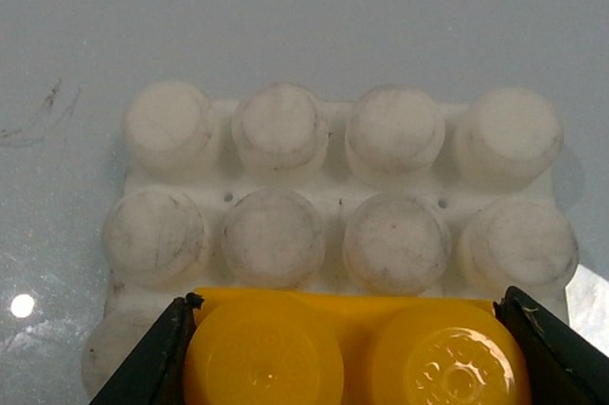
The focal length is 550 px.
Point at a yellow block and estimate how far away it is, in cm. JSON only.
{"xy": [398, 382], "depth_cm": 8.2}
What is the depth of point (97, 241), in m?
0.171
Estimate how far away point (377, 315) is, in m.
0.092
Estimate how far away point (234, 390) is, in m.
0.081
